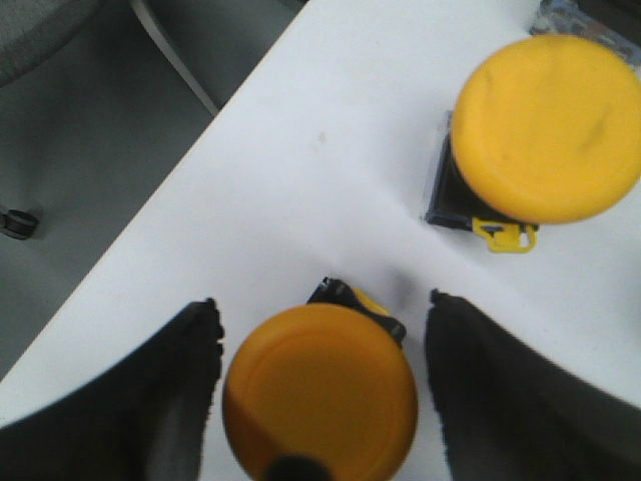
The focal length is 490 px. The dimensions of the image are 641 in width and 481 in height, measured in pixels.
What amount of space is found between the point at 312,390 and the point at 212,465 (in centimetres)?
9.6

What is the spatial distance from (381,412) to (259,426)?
2.3 centimetres

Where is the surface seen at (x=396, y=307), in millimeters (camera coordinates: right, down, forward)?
(26, 30, 169)

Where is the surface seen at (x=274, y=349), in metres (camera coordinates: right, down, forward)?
(-0.009, 0.025, 0.096)

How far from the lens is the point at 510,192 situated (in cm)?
9.7

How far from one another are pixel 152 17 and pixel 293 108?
0.529 metres

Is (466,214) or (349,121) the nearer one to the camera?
(466,214)

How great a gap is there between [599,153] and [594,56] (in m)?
0.019

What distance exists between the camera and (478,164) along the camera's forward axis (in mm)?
98

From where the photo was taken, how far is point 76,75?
96.5 cm

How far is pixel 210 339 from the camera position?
0.094 metres

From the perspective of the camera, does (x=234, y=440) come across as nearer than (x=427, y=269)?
Yes

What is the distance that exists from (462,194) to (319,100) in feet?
0.224

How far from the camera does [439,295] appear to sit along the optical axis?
0.414 ft

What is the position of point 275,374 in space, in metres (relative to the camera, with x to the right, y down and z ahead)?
(-0.009, 0.030, 0.095)

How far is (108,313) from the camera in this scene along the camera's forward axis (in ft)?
0.576

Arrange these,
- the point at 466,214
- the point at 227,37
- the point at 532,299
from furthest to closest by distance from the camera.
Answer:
the point at 227,37 → the point at 532,299 → the point at 466,214

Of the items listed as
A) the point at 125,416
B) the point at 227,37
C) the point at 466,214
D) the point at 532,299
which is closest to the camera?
the point at 125,416

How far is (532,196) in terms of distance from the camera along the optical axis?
96mm

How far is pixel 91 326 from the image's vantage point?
176 mm

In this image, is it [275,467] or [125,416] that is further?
[275,467]

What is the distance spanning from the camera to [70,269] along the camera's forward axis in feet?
3.066

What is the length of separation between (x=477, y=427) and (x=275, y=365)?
3.8 cm
